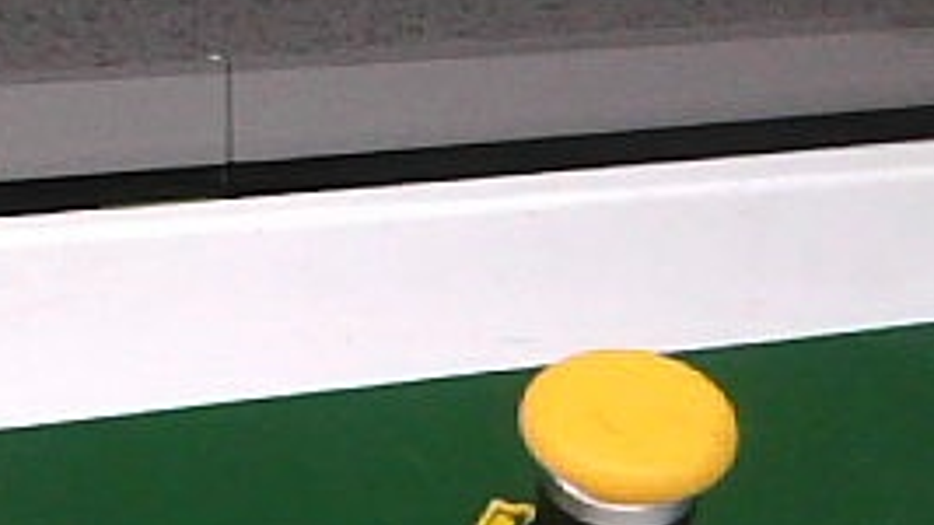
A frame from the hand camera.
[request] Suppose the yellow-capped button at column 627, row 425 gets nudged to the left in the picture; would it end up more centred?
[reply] yes
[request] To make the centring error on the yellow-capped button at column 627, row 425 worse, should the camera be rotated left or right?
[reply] left
